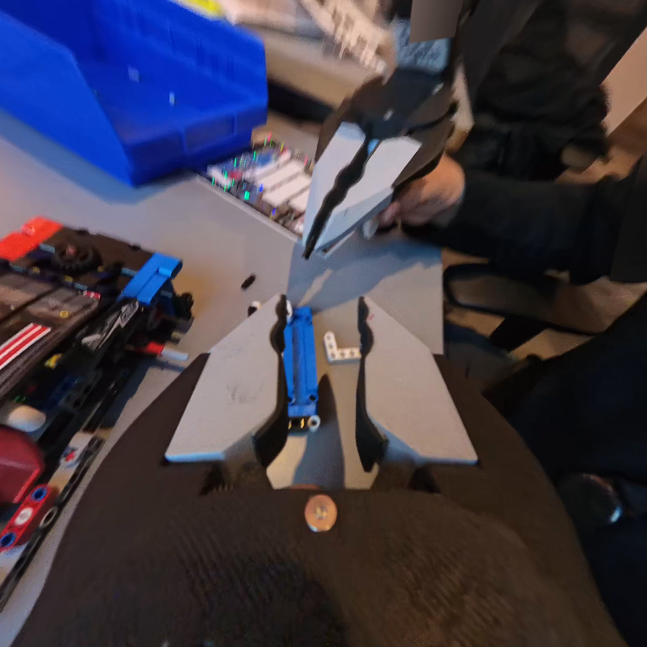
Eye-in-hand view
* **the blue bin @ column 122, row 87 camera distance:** 37.0 cm
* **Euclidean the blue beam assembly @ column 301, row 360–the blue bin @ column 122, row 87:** 46.5 cm
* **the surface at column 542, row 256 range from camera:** 32.9 cm
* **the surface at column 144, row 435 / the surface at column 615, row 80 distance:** 542.0 cm
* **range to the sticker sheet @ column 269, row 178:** 33.8 cm
